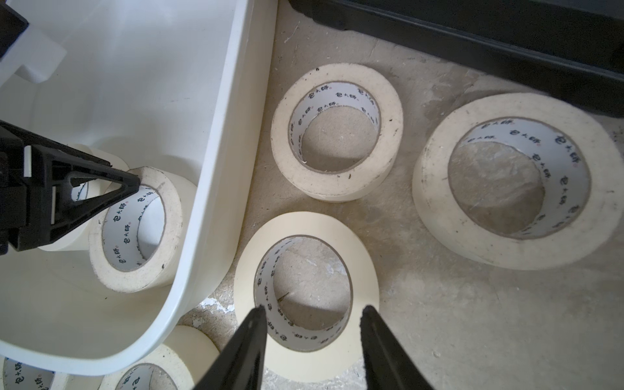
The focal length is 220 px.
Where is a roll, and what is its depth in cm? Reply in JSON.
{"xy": [339, 84], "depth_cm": 19.8}
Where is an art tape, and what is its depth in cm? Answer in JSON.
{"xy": [306, 355], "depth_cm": 16.2}
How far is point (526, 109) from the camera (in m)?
0.16
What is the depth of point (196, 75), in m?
0.28
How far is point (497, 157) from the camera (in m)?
0.19
